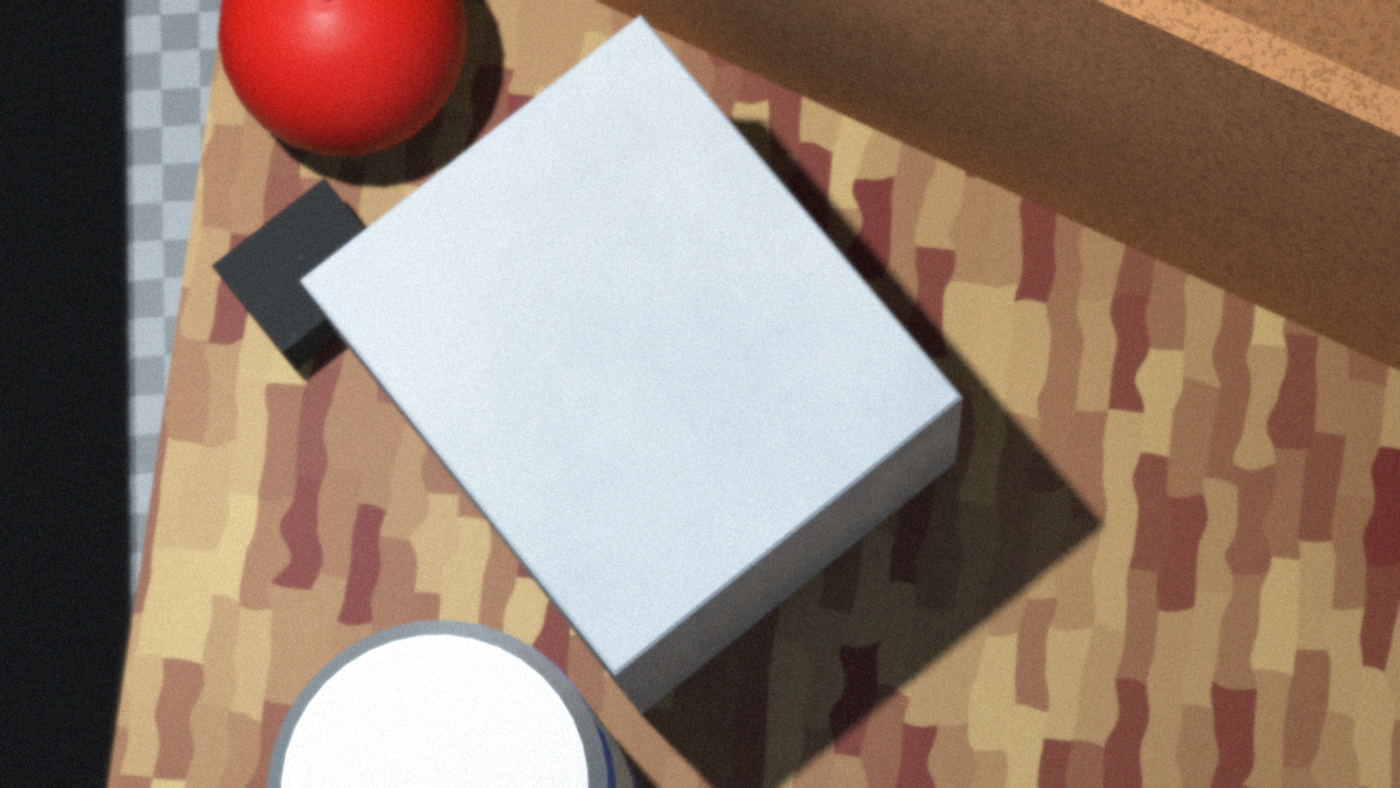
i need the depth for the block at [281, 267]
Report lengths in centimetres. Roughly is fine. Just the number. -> 84
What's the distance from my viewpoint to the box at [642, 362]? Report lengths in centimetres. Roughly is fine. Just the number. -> 77
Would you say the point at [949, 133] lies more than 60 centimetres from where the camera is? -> yep
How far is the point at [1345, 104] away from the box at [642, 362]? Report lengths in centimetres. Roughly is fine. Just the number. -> 18
